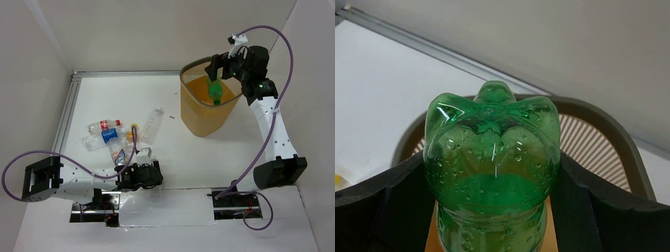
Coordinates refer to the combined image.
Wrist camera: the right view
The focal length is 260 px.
- Need to know the nearer one: pixel (556, 155) or pixel (508, 0).
- Pixel (556, 155)
- Which is farther from the spot the photo was taken from, pixel (631, 14) or the green bottle at (492, 152)?
- Pixel (631, 14)
- Let me know the depth of pixel (521, 71). Use m.
- 0.661 m
